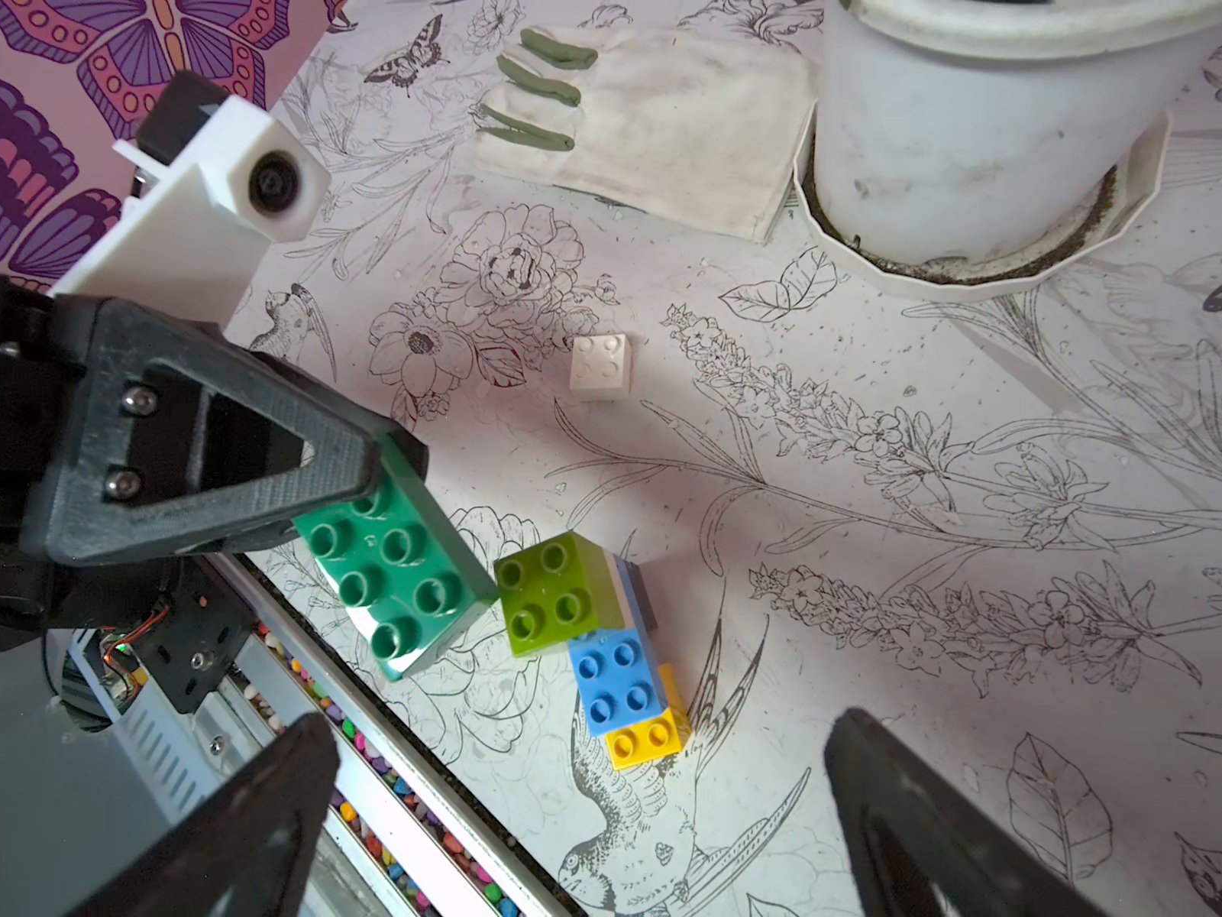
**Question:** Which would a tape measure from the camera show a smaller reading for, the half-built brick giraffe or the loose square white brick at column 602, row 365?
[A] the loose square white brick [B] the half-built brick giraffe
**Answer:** [B]

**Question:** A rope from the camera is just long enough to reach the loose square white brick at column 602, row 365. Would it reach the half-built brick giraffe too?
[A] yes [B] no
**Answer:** [A]

